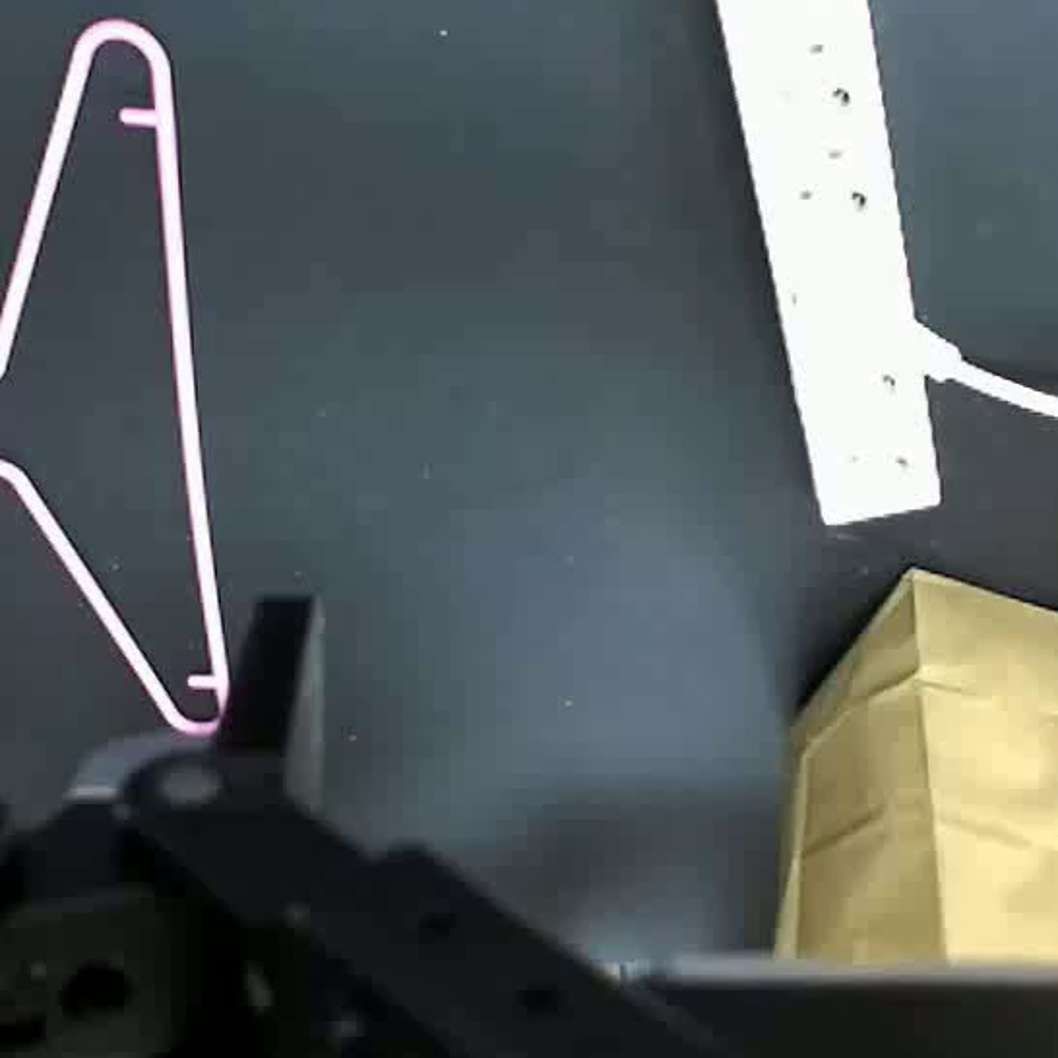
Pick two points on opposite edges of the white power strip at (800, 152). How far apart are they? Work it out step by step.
Physical size ≈ 5.3 cm
Opposite edges: (748, 163), (888, 135)
Size in the image = √((888 - 748)² + (163 - 135)²) = 143 px
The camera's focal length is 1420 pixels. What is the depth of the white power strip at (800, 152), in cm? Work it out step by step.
Depth = focal length · physical size / size in the image = 1420 · 5.3 / 143 = 52.6 cm
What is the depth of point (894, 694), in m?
0.632
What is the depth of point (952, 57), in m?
0.543
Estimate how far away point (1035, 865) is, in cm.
55.9
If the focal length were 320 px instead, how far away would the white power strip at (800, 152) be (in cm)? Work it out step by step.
Depth = focal length · physical size / size in the image = 320 · 5.3 / 143 = 11.9 cm
